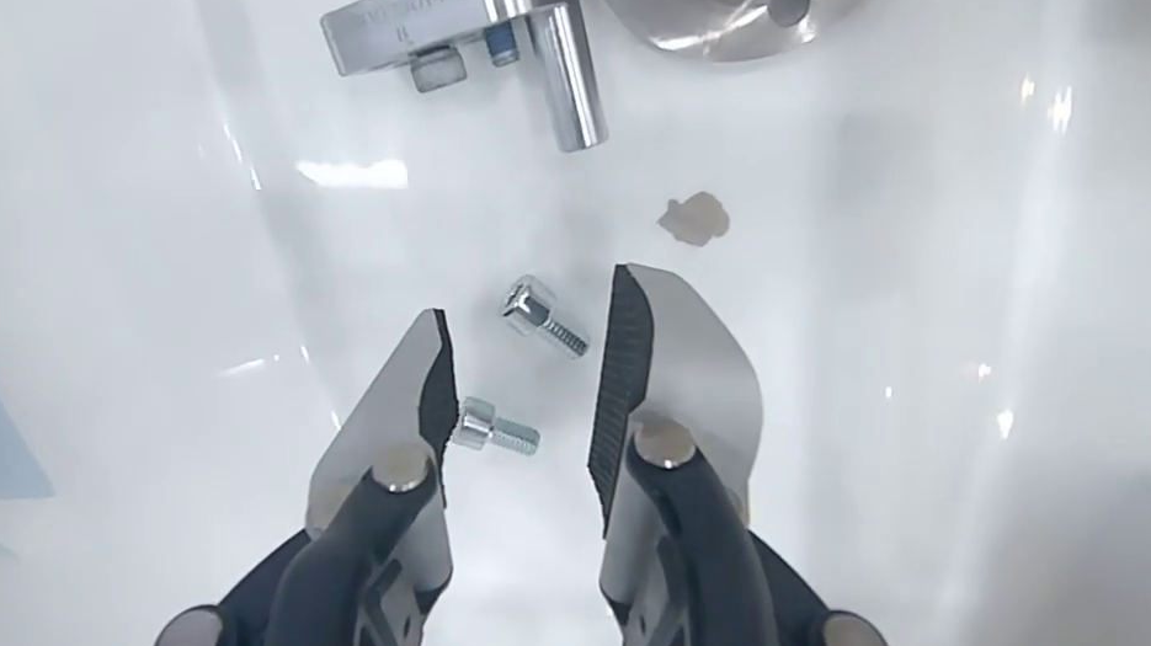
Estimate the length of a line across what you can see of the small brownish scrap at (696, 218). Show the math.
True size ~ 1.3 cm
Opposite edges: (672, 198), (718, 237)
Size in the image = sqrt((718 - 672)**2 + (237 - 198)**2) = 60 px
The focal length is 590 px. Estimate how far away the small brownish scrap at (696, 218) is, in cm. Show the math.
Depth = focal length * true size / size in the image = 590 * 1.3 / 60 = 12.8 cm
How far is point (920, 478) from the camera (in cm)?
14.5
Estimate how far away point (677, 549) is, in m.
0.075
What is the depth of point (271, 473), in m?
0.191
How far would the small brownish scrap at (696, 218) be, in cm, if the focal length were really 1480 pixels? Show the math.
Depth = focal length * true size / size in the image = 1480 * 1.3 / 60 = 32.1 cm
